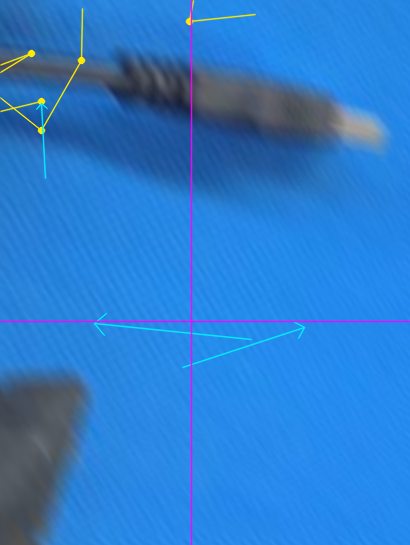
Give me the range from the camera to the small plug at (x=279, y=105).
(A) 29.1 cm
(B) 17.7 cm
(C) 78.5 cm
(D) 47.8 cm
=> (B) 17.7 cm
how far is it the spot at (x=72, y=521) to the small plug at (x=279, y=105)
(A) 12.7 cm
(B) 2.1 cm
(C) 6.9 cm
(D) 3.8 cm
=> (C) 6.9 cm
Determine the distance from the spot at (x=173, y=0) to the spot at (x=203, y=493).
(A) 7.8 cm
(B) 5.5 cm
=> (A) 7.8 cm
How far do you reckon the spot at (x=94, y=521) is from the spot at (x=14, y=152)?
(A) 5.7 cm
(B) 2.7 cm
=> (A) 5.7 cm
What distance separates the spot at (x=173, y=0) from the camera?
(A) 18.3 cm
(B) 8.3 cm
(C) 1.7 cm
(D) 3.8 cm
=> (A) 18.3 cm
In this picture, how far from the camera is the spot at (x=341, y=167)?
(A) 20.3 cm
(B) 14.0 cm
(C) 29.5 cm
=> (A) 20.3 cm
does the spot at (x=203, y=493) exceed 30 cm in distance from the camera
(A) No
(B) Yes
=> (A) No
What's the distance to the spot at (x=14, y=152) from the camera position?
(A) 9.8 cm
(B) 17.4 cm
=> (B) 17.4 cm
